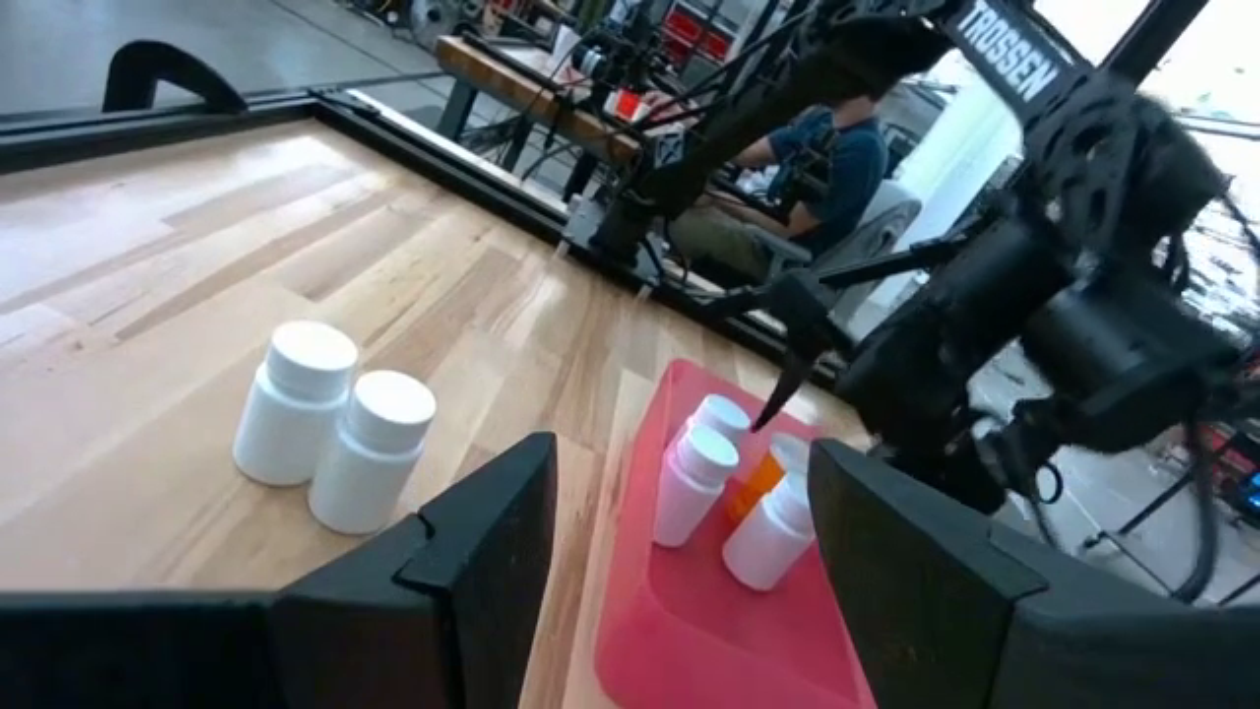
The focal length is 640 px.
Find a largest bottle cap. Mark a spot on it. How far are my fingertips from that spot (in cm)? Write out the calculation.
Where the fingertips would meet: pixel (693, 471), depth: about 11.0 cm
Largest bottle cap: pixel (390, 410), depth: about 27.2 cm
Forward = object depth - fingertip depth = 27.2 - 11.0 = 16.2 cm
Right of the fingertips: about -11.4 cm
Down from the fingertips: about 0.3 cm
Distance = sqrt(forward^2 + right^2 + down^2) = sqrt(16.2^2 + (-11.4)^2 + 0.3^2) = 19.8 cm
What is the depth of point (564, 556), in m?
0.35
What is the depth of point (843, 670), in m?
0.39
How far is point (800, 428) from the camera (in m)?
0.50
